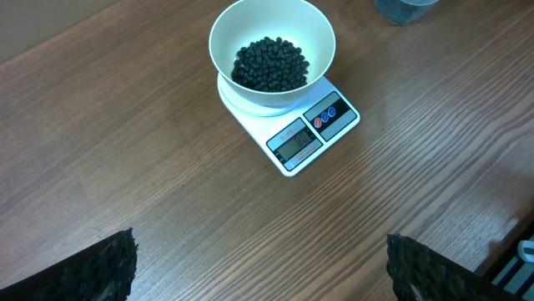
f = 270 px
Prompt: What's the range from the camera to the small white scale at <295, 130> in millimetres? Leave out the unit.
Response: 398

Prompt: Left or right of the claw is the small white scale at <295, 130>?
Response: right

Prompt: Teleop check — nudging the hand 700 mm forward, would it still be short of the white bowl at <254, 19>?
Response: No

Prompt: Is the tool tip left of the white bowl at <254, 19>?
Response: No

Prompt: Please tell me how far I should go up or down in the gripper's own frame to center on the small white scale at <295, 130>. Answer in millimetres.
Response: 76 down

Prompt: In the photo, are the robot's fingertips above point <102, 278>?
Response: Yes

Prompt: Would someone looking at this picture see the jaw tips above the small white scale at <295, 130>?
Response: No

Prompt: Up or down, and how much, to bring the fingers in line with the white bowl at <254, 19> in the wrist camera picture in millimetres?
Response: 71 up

